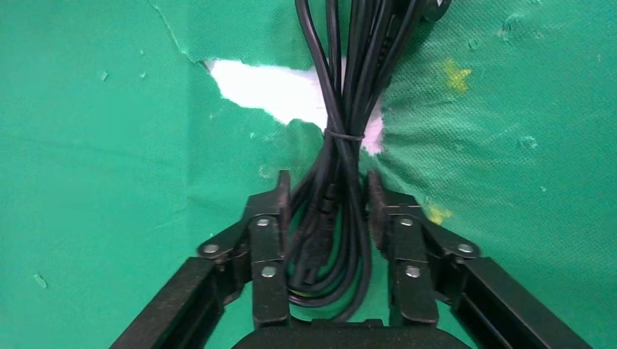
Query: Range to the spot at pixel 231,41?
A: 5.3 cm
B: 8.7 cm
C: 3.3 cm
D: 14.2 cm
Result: D
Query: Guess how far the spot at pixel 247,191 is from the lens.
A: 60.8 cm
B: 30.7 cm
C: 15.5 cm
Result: C
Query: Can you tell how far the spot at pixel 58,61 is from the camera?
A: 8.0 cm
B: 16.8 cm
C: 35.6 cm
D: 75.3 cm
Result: B
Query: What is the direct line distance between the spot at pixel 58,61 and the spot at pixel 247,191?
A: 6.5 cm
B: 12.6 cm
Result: B
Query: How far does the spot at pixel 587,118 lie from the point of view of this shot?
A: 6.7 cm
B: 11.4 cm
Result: B
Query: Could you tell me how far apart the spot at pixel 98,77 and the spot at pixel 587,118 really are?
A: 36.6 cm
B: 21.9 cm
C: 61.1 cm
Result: B
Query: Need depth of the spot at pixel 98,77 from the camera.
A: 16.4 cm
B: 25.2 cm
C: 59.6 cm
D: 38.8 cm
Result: A
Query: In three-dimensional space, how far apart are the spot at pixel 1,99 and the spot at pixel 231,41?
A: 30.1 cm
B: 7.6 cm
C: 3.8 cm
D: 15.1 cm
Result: D
